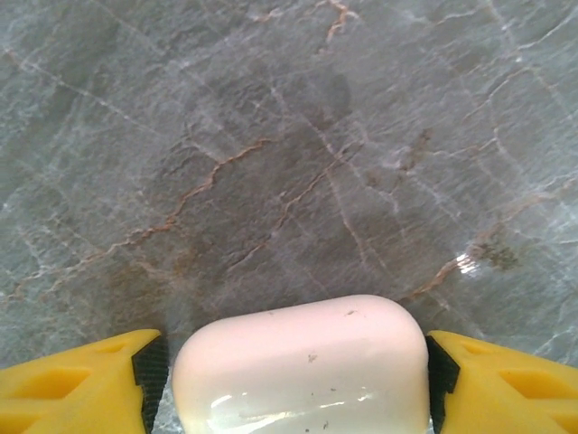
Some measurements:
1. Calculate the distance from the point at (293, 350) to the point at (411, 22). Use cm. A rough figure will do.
8 centimeters.
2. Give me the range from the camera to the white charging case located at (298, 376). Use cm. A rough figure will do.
8 centimeters.
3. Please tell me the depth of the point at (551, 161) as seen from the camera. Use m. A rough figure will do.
0.08 meters.
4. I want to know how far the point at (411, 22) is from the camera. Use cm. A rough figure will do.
8 centimeters.
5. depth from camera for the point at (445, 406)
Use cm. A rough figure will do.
8 centimeters.
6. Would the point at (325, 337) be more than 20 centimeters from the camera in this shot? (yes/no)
No.
